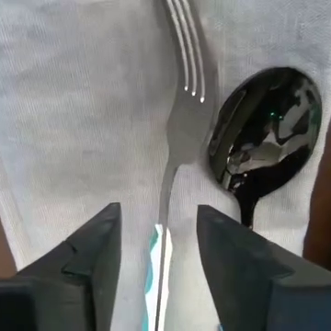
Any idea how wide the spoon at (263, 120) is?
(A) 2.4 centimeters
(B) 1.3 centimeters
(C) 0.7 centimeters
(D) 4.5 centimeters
(D) 4.5 centimeters

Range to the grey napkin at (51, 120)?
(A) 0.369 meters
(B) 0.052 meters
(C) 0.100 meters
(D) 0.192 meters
(C) 0.100 meters

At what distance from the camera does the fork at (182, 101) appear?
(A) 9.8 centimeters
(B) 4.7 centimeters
(A) 9.8 centimeters

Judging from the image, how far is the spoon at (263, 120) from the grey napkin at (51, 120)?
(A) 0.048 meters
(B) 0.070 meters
(B) 0.070 meters

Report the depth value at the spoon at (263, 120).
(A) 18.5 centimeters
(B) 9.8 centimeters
(B) 9.8 centimeters

